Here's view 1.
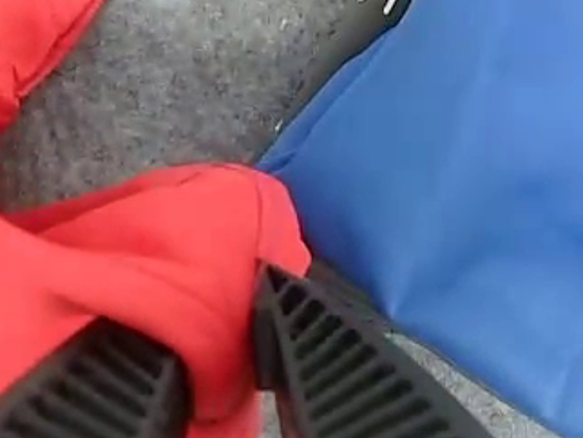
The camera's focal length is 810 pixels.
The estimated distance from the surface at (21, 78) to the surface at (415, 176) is 10.3 centimetres.
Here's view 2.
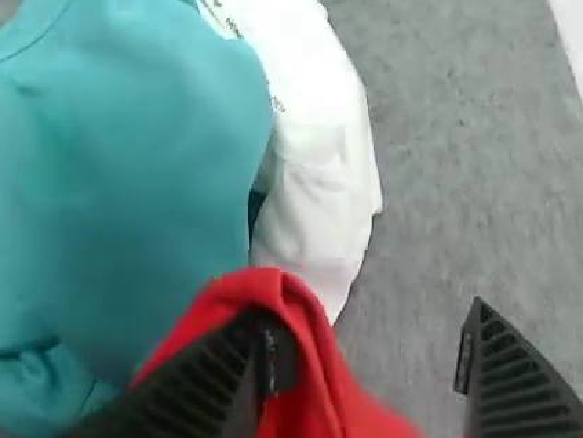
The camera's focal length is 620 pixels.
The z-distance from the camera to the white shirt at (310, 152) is 27.7 centimetres.
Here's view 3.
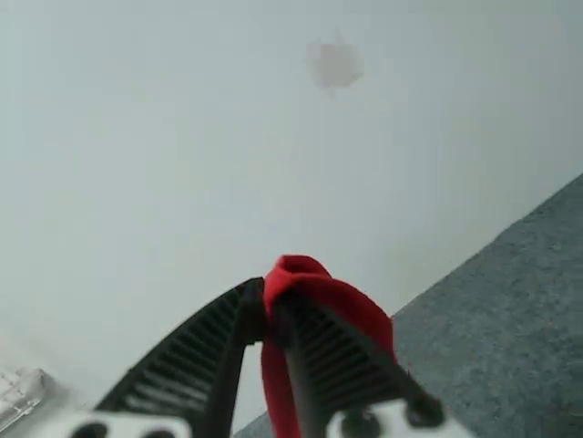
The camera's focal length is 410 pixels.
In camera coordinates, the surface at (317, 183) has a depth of 56.6 centimetres.
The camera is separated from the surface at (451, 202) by 61.6 centimetres.
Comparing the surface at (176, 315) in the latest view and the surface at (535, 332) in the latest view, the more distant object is the surface at (176, 315) in the latest view.
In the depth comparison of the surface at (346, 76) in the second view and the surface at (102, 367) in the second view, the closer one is the surface at (102, 367) in the second view.
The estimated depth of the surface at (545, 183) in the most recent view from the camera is 63.3 centimetres.
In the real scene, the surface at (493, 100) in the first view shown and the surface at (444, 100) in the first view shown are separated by 1.5 centimetres, point to point.
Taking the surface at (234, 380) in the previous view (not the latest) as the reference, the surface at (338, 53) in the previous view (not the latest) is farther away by 22.0 centimetres.
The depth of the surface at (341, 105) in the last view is 54.1 centimetres.
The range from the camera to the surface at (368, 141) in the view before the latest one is 33.6 centimetres.
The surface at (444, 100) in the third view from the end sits 21.2 centimetres from the camera.
